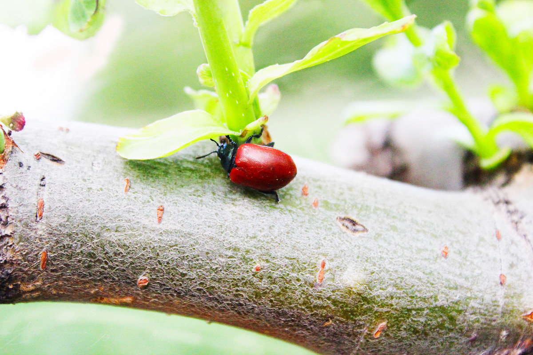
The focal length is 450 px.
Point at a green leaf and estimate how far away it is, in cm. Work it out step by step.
Position in the image: (327, 51)
Edge pixels: (247, 85), (415, 16)
Span in the image = √((415 - 247)² + (85 - 16)²) = 182 px
True span ≈ 2.0 cm
Depth = focal length · true span / span in the image = 450 · 2.0 / 182 = 4.9 cm
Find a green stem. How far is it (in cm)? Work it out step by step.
Position in the image: (466, 115)
Edge pixels: (439, 70), (490, 156)
Span in the image = √((490 - 439)² + (156 - 70)²) = 100 px
True span ≈ 1.7 cm
Depth = focal length · true span / span in the image = 450 · 1.7 / 100 = 7.7 cm
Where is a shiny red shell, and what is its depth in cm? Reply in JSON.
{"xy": [262, 167], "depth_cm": 5.5}
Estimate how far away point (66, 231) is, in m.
0.049
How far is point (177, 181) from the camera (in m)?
0.054
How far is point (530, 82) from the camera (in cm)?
8.1
